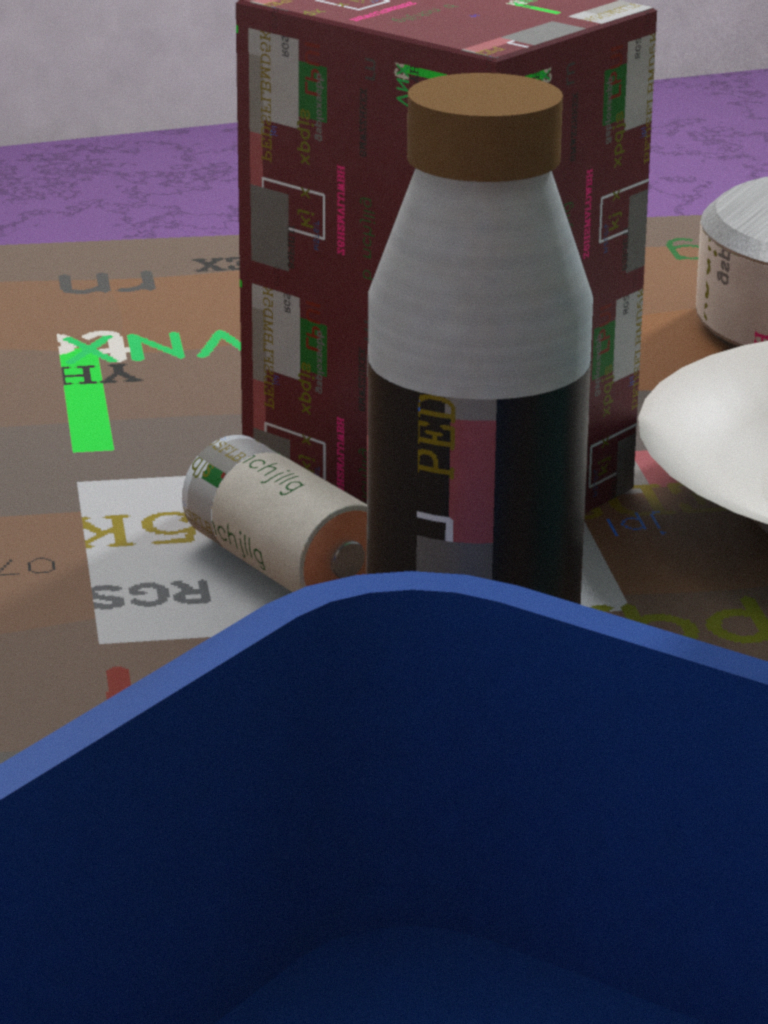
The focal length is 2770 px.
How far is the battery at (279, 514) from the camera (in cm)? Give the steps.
True size ≈ 2.5 cm
Edge pixels: (251, 565), (306, 470)
Size in pixels = √((306 − 251)² + (565 − 470)²) = 110 px
Distance from the camera = focal length × true size ÷ size in pixels = 2770 × 2.5 ÷ 110 = 63.0 cm
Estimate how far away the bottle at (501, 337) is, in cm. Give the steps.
True size ≈ 4.4 cm
Edge pixels: (368, 333), (590, 340)
Size in pixels = √((590 − 368)² + (340 − 333)²) = 222 px
Distance from the camera = focal length × true size ÷ size in pixels = 2770 × 4.4 ÷ 222 = 54.9 cm
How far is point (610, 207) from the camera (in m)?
0.65
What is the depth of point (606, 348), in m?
0.67
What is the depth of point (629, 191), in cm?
65.8
